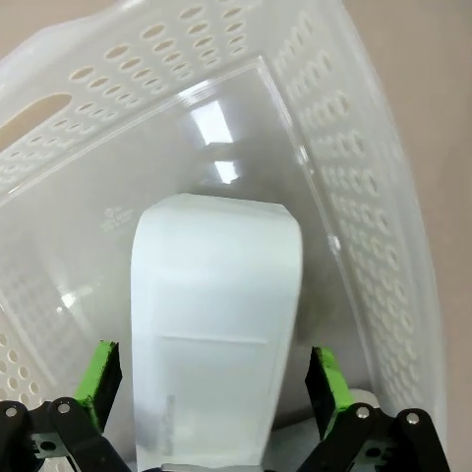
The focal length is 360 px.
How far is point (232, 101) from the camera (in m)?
0.149
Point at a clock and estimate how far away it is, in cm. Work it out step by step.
Pixel: (217, 285)
Edges: (132, 332), (292, 332)
Apparent size = 292 − 132 = 160 px
Actual size ≈ 4.4 cm
Depth = focal length × actual size / apparent size = 360 × 4.4 / 160 = 9.9 cm
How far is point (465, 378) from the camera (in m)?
0.178
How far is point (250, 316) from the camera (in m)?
0.092
